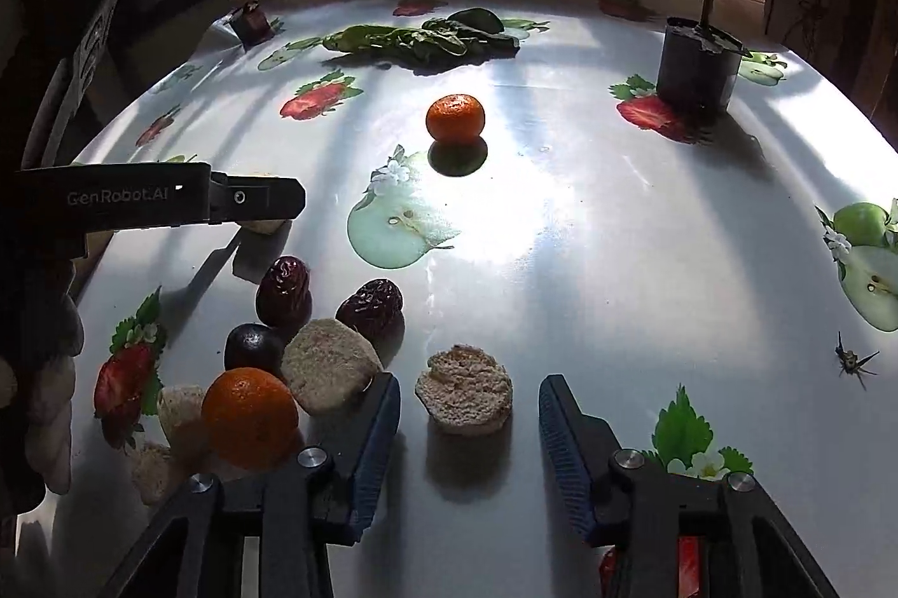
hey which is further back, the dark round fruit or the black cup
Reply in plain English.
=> In terms of distance to the camera, between the dark round fruit and the black cup the larger belongs to the black cup.
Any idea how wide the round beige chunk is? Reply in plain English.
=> A grasp on the round beige chunk requires a jaw opening of about 2.6 centimeters.
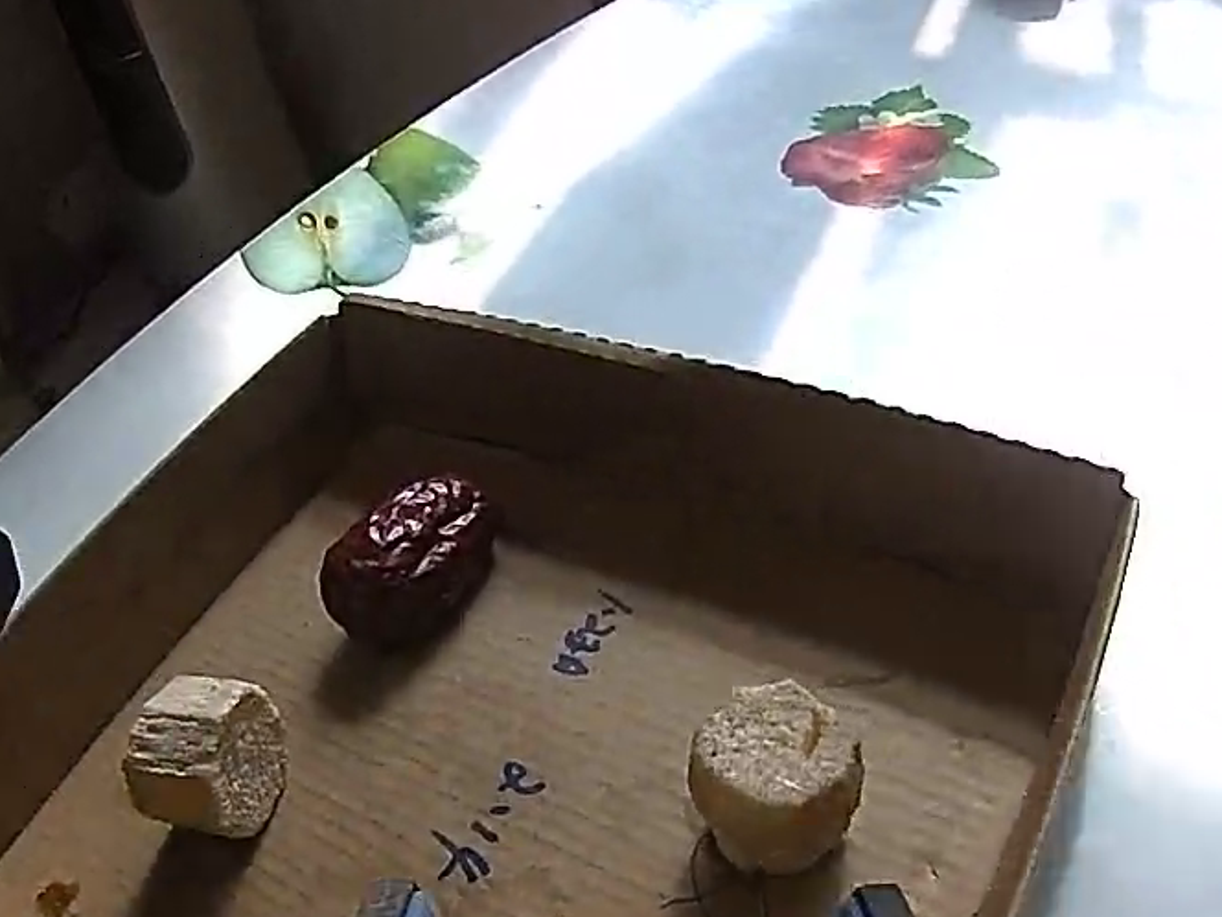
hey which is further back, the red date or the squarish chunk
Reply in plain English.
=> In terms of distance to the camera, between the red date and the squarish chunk the larger belongs to the red date.
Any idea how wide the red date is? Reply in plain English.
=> A grasp on the red date requires a jaw opening of about 4.2 centimeters.
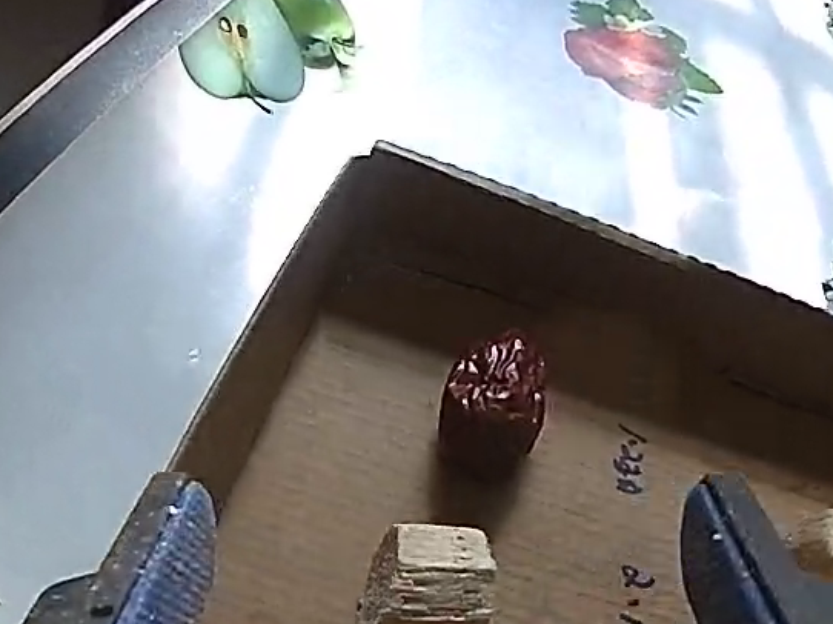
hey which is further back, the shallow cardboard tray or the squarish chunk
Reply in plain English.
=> In terms of distance to the camera, between the shallow cardboard tray and the squarish chunk the larger belongs to the shallow cardboard tray.
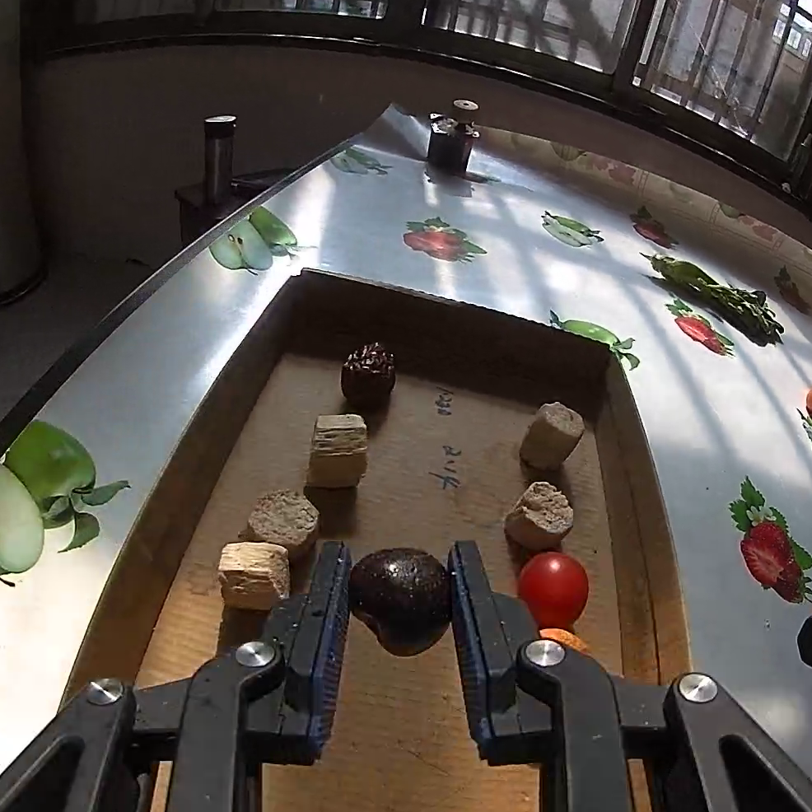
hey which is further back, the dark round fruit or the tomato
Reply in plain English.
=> In terms of distance to the camera, between the dark round fruit and the tomato the larger belongs to the tomato.
